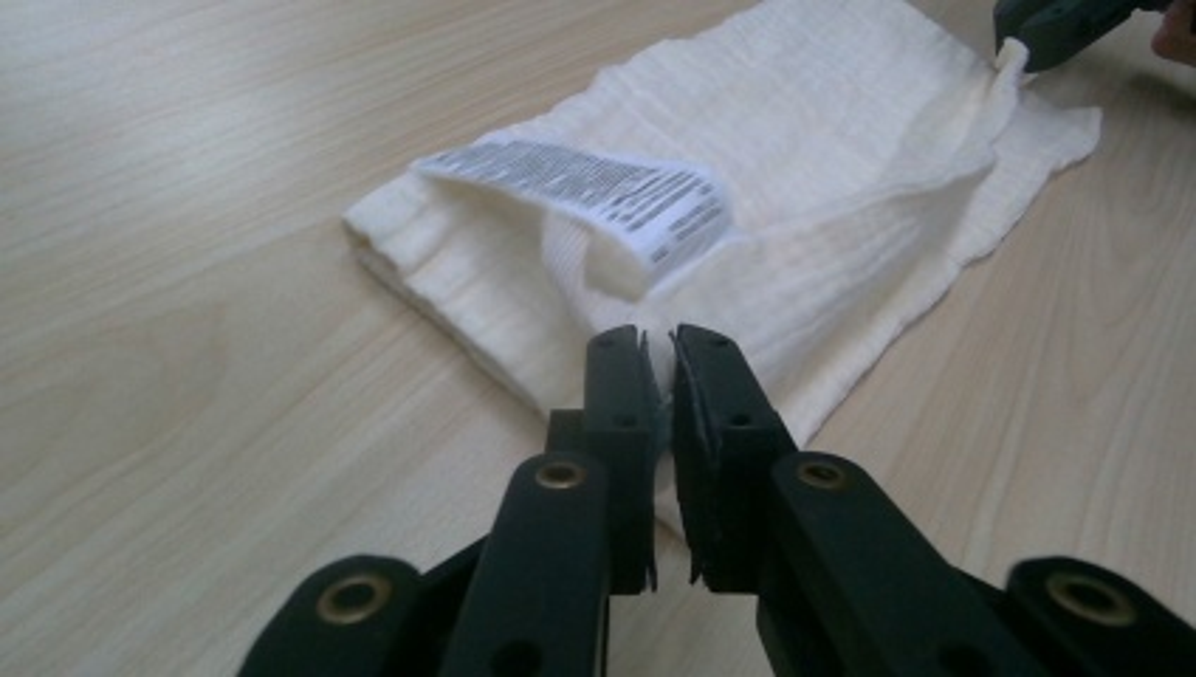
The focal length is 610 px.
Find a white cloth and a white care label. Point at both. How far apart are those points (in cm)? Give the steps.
White cloth: pixel (881, 148), depth ≈ 21.9 cm
White care label: pixel (650, 201), depth ≈ 11.8 cm
Difference across the image ≈ 10.2 cm
Depth difference = 21.9 - 11.8 = 10.1 cm
Straight-line distance = √(difference across the image² + depth difference²) = √(10.2² + 10.1²) = 14.4 cm
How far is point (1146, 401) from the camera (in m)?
0.18
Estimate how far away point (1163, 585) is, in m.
0.14
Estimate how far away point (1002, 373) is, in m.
0.17
